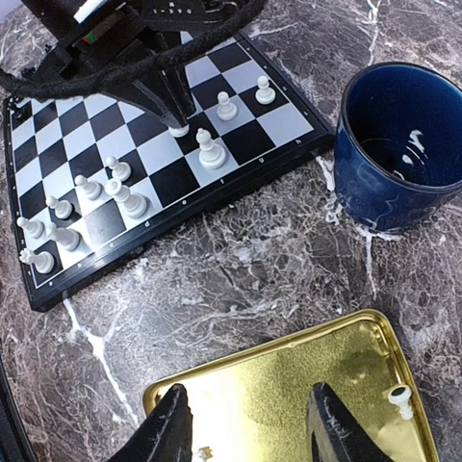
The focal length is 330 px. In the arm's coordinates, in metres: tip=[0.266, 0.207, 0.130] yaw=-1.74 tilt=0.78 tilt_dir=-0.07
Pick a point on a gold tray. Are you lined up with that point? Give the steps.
Gold tray: pixel (247, 395)
Where the gripper would land if it went straight down: (267, 368)
Gap right in the picture: about -0.013 m
Gap up in the picture: about -0.018 m
Picture right, in the arm's axes = (cos(yaw), sin(yaw)) = (cos(-1.74), sin(-1.74)) = (-0.168, -0.986)
Picture up, in the arm's axes = (-sin(yaw), cos(yaw)) = (0.986, -0.168)
Move = gap right * picture right + gap up * picture up = -0.013 * (-0.168, -0.986) + (-0.018) * (0.986, -0.168) = (-0.016, 0.016) m
Goal = tip + move = (0.266, 0.207) + (-0.016, 0.016) = (0.250, 0.223) m
Distance to move = sqrt((-0.016)^2 + 0.016^2) = 0.023 m
Lined up (within 0.02 m)? 0.023 >= 0.02, so no
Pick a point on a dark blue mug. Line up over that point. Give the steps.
Dark blue mug: pixel (414, 141)
Where the gripper would land if it went straight down: (267, 368)
Gap right in the picture: about 0.116 m
Gap up in the picture: about 0.155 m
Picture right, in the arm's axes = (cos(yaw), sin(yaw)) = (cos(-1.74), sin(-1.74)) = (-0.168, -0.986)
Picture up, in the arm's axes = (-sin(yaw), cos(yaw)) = (0.986, -0.168)
Move = gap right * picture right + gap up * picture up = 0.116 * (-0.168, -0.986) + 0.155 * (0.986, -0.168) = (0.133, -0.140) m
Goal = tip + move = (0.266, 0.207) + (0.133, -0.140) = (0.399, 0.067) m
Distance to move = sqrt(0.133^2 + (-0.140)^2) = 0.193 m
Already lined up (within 0.02 m)? 0.193 >= 0.02, so no
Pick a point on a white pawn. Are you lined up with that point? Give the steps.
White pawn: pixel (213, 154)
Where the gripper would land if it went straight down: (267, 368)
Gap right in the picture: about -0.036 m
Gap up in the picture: about 0.147 m
Picture right, in the arm's axes = (cos(yaw), sin(yaw)) = (cos(-1.74), sin(-1.74)) = (-0.168, -0.986)
Picture up, in the arm's axes = (-sin(yaw), cos(yaw)) = (0.986, -0.168)
Move = gap right * picture right + gap up * picture up = -0.036 * (-0.168, -0.986) + 0.147 * (0.986, -0.168) = (0.151, 0.011) m
Goal = tip + move = (0.266, 0.207) + (0.151, 0.011) = (0.417, 0.218) m
Distance to move = sqrt(0.151^2 + 0.011^2) = 0.151 m
Lined up (within 0.02 m)? 0.151 >= 0.02, so no
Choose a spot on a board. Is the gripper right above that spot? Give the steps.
Board: pixel (59, 140)
Where the gripper would land if it went straight down: (267, 368)
Gap right in the picture: about -0.193 m
Gap up in the picture: about 0.189 m
Picture right, in the arm's axes = (cos(yaw), sin(yaw)) = (cos(-1.74), sin(-1.74)) = (-0.168, -0.986)
Picture up, in the arm's axes = (-sin(yaw), cos(yaw)) = (0.986, -0.168)
Move = gap right * picture right + gap up * picture up = -0.193 * (-0.168, -0.986) + 0.189 * (0.986, -0.168) = (0.219, 0.159) m
Goal = tip + move = (0.266, 0.207) + (0.219, 0.159) = (0.485, 0.366) m
Distance to move = sqrt(0.219^2 + 0.159^2) = 0.271 m
Lined up (within 0.02 m)? 0.271 >= 0.02, so no
